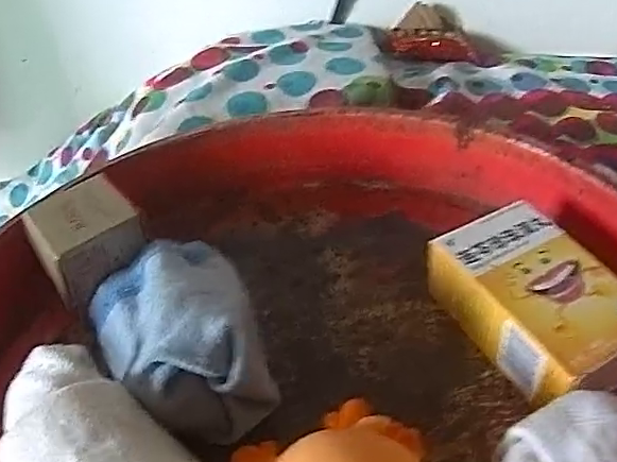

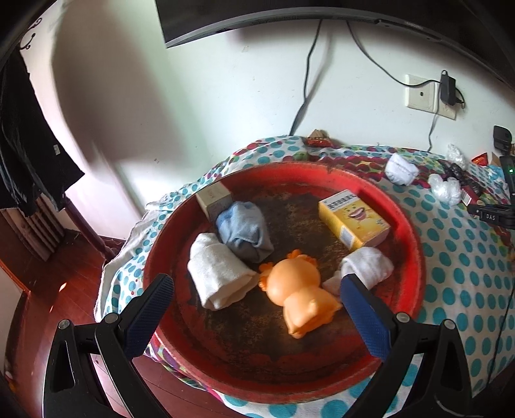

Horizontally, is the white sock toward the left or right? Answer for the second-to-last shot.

Right.

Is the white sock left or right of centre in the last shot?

Right.

